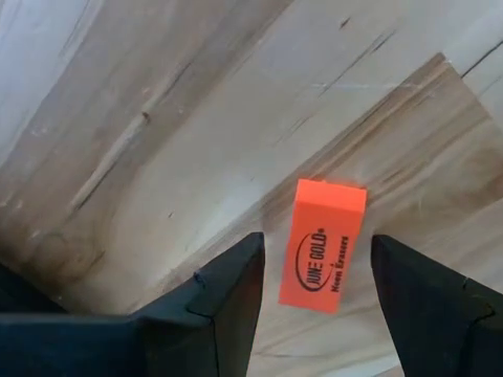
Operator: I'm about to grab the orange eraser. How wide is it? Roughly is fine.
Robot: roughly 2 centimetres
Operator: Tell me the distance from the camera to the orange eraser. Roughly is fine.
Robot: 10 centimetres from the camera.
